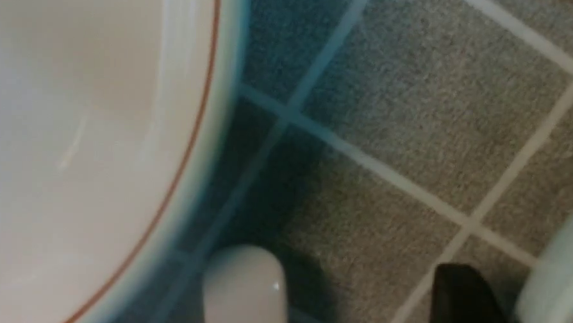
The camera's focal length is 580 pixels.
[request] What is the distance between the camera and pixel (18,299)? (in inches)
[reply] About 4.4 in.
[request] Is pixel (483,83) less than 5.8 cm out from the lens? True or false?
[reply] False.
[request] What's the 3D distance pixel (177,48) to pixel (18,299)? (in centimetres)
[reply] About 5.7 cm.
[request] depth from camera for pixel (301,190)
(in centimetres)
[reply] About 12.2 cm.
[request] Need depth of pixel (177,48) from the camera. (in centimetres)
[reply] About 9.6 cm.
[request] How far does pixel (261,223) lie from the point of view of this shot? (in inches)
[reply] About 4.9 in.
